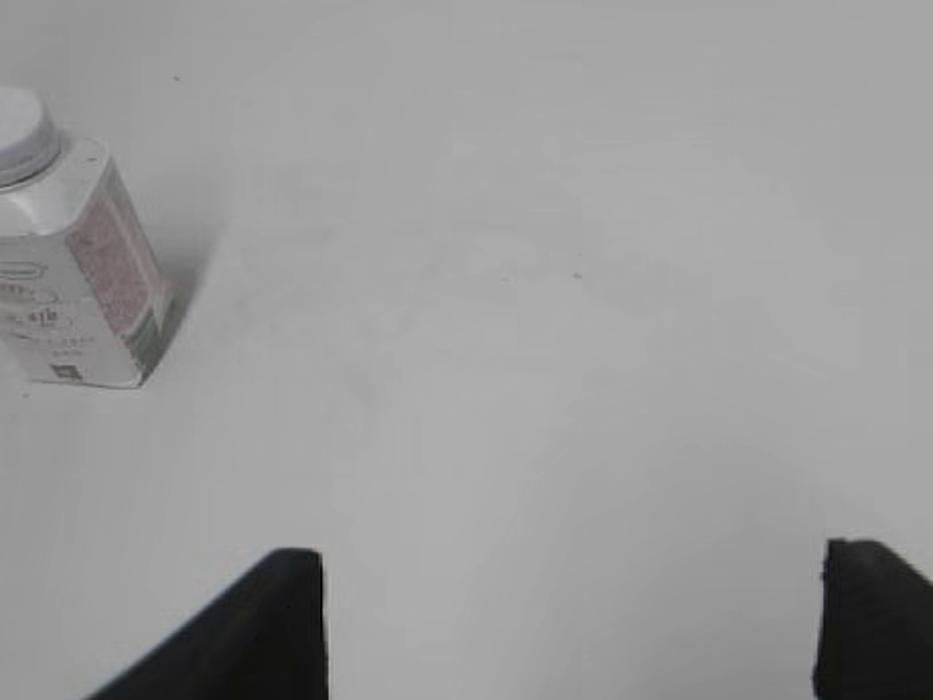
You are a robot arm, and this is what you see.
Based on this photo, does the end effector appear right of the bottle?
yes
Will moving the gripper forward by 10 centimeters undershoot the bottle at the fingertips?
yes
